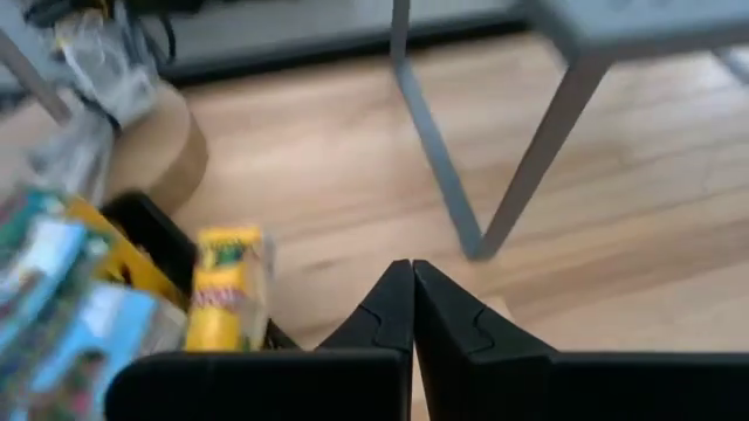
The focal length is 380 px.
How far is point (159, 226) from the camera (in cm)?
20.0
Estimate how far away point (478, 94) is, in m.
0.341
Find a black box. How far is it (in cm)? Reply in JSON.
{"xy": [152, 234], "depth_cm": 20.5}
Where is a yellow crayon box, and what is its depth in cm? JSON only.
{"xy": [222, 291], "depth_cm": 14.3}
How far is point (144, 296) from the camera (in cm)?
12.3
